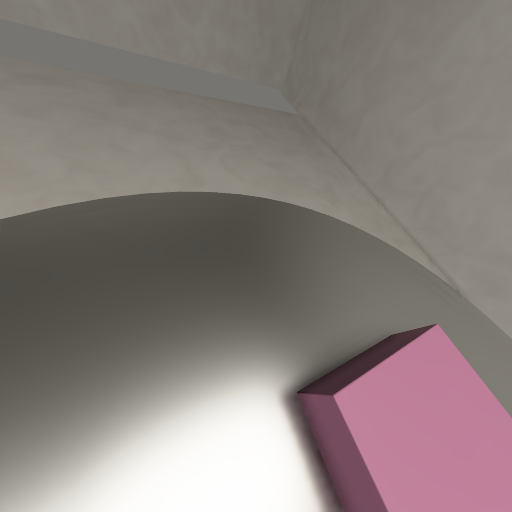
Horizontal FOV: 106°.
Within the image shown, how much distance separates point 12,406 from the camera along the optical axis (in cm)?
17.8

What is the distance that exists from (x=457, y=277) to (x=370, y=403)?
291.5 cm

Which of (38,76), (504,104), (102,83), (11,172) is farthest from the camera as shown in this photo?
(102,83)

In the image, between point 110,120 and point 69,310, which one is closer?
point 69,310

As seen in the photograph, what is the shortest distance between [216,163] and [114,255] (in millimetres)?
2136

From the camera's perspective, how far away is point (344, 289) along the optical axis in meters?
0.374

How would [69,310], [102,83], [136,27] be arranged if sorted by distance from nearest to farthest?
[69,310] < [102,83] < [136,27]

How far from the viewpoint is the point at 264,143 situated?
2724mm

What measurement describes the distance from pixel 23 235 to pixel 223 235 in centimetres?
27.2

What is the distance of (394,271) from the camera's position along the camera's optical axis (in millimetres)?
449

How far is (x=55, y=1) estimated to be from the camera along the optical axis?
8.177 feet

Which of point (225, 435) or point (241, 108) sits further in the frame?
point (241, 108)

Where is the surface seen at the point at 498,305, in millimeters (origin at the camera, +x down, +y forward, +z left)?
(497, 1925, -2433)

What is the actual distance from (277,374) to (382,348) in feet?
0.524

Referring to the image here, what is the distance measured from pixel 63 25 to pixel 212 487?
496.7cm

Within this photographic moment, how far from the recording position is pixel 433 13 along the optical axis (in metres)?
1.982

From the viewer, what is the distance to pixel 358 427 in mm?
180

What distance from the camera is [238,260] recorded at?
0.338 m

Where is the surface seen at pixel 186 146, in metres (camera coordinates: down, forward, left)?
(-1.223, 2.144, 0.776)

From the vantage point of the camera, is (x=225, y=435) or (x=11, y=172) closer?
(x=225, y=435)

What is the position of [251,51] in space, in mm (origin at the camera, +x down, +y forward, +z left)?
(-3849, 3613, 85)

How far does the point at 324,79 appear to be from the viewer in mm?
3204

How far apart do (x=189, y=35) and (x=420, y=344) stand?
4.922 metres
